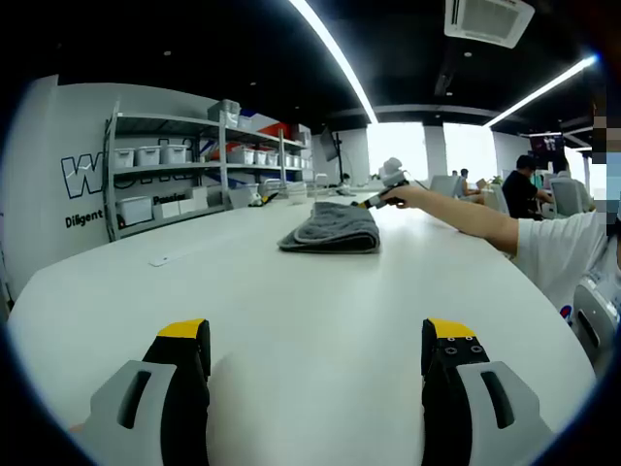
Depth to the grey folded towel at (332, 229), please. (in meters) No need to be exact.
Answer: 0.37m
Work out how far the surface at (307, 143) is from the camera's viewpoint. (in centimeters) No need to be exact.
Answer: 498cm
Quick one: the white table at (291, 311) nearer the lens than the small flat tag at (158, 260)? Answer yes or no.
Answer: yes
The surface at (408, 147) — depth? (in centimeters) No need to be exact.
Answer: 536cm
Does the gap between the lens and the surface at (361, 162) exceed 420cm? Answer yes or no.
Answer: yes
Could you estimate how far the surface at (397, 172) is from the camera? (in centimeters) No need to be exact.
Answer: 51cm
